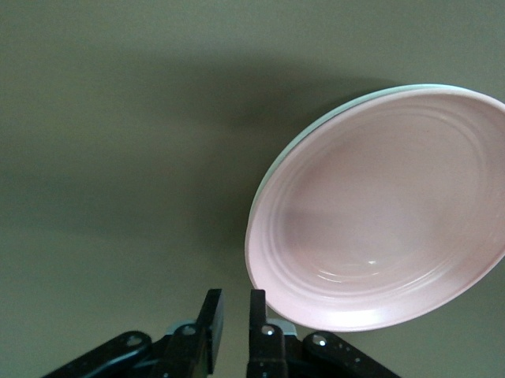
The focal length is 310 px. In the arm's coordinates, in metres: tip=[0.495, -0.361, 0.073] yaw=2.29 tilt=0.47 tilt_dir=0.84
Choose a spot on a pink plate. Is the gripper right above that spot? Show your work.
Pink plate: pixel (377, 216)
Spot straight below the gripper: (234, 218)
Offset right in the picture: about 0.108 m
Offset up in the picture: about 0.001 m
Picture right, in the arm's axes = (cos(yaw), sin(yaw)) = (cos(2.29), sin(2.29)) = (-0.659, 0.752)
Picture up, in the arm's axes = (-sin(yaw), cos(yaw)) = (-0.752, -0.659)
Move = offset right * picture right + offset up * picture up = 0.108 * (-0.659, 0.752) + 0.001 * (-0.752, -0.659) = (-0.072, 0.081) m
New position = tip + move = (0.495, -0.361) + (-0.072, 0.081) = (0.423, -0.280) m
Distance to move = sqrt((-0.072)^2 + 0.081^2) = 0.108 m
Lined up (within 0.02 m)? 0.108 >= 0.02, so no
